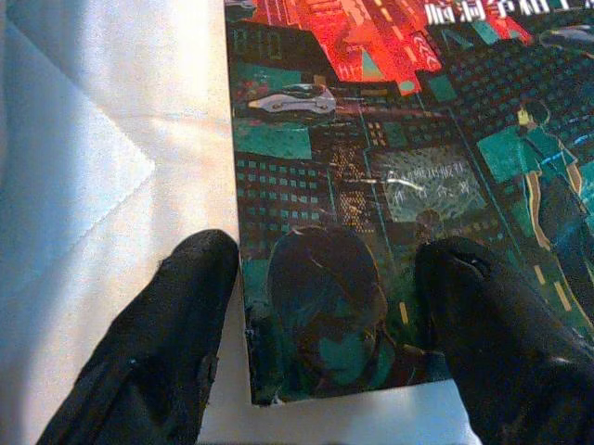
Kindly provide the distance between the point at (305, 260) and the point at (477, 188). (in meters) No need to be exact.
Answer: Straight line: 0.06 meters.
Kindly provide the distance between the point at (238, 294) and the point at (111, 219). (in meters) No need to be exact.
Answer: Straight line: 0.05 meters.
Kindly provide the distance between the point at (71, 70) and the point at (184, 339). (in meters) No need to be exact.
Answer: Straight line: 0.13 meters.
Tell me: the point at (71, 70) or the point at (477, 188), which is nearer the camera?
Answer: The point at (477, 188), by the look of it.
Quick one: depth of the point at (305, 260) in meters? No need to be exact.
Answer: Roughly 0.10 meters from the viewpoint.
